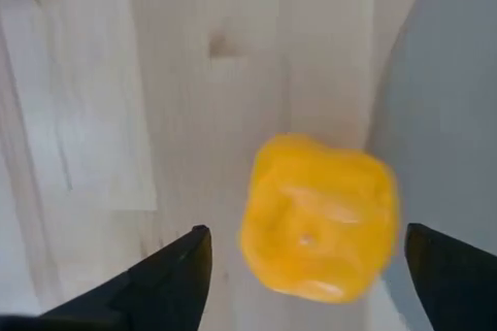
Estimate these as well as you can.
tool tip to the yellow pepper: 0.028m
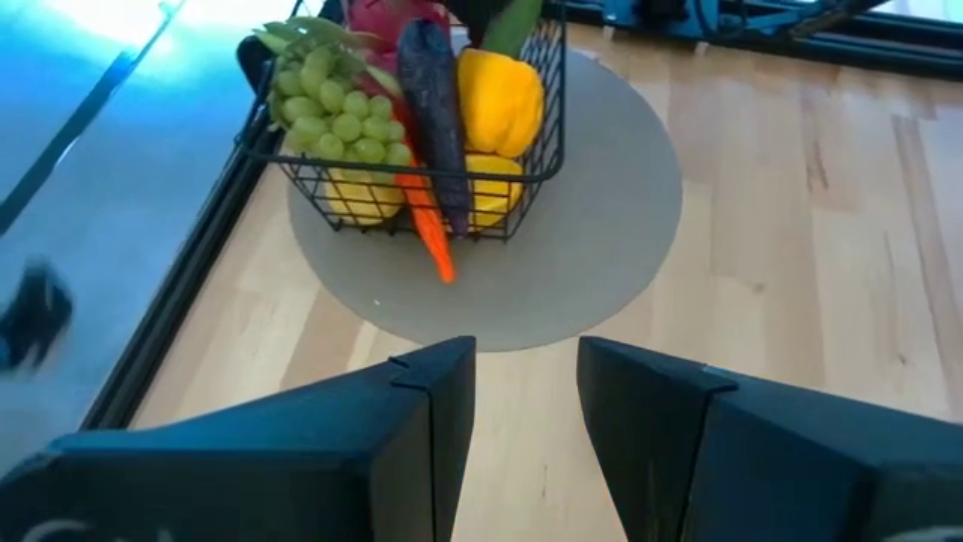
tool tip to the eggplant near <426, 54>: 0.321m
